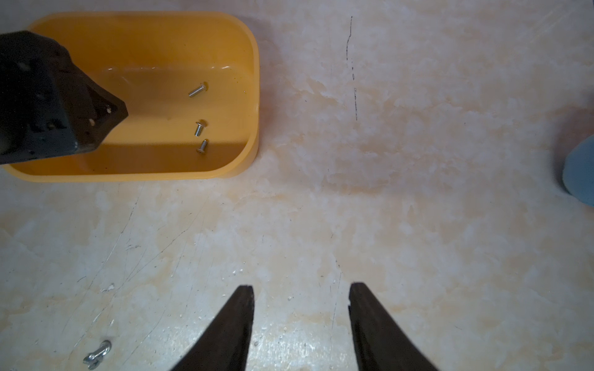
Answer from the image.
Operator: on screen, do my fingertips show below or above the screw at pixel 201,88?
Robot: Below
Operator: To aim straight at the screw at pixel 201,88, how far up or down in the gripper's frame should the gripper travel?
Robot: Up 0.070 metres
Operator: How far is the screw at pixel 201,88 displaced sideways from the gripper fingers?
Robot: Left 0.127 metres
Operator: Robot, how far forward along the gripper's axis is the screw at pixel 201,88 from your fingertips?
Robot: ~0.226 metres
